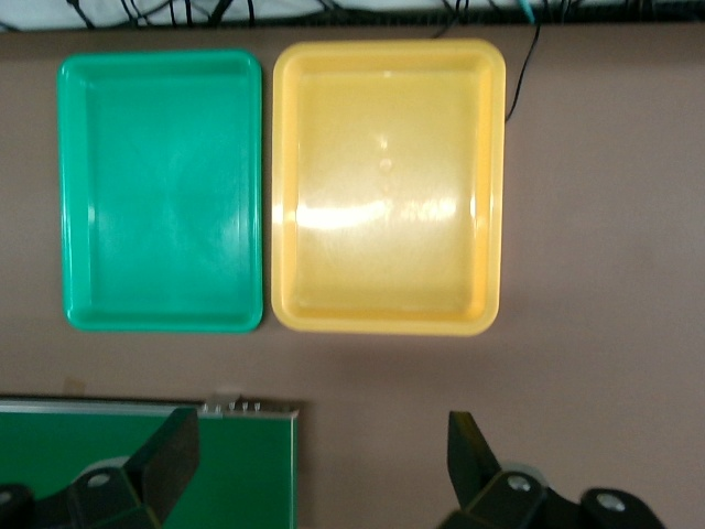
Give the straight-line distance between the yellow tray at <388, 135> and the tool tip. The gap is 41.4 cm.
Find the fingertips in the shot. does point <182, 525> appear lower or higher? Point <182, 525> is lower in the shot.
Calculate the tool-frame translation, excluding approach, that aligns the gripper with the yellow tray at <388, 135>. Move 5.4 cm to the right and 17.6 cm up.
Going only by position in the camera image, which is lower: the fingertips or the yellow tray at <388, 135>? In the camera image, the fingertips appear lower than the yellow tray at <388, 135>.
